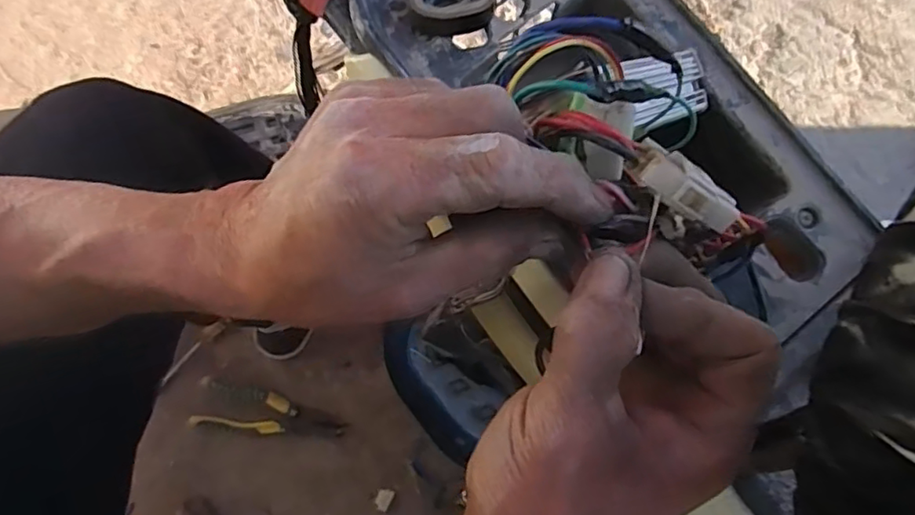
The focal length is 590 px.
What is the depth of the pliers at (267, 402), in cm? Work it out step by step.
Opposite edges: (208, 395), (347, 425)
Physical size parallel to the image plane ≈ 19.0 cm
Apparent size = sqrt((347 - 208)^2 + (425 - 395)^2) = 142 px
Depth = focal length * physical size / apparent size = 590 * 19.0 / 142 = 78.9 cm
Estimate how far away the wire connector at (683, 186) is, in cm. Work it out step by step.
Opposite edges: (637, 143), (732, 225)
Physical size parallel to the image plane ≈ 4.3 cm
Apparent size = sqrt((732 - 637)^2 + (225 - 143)^2) = 125 px
Depth = focal length * physical size / apparent size = 590 * 4.3 / 125 = 20.3 cm
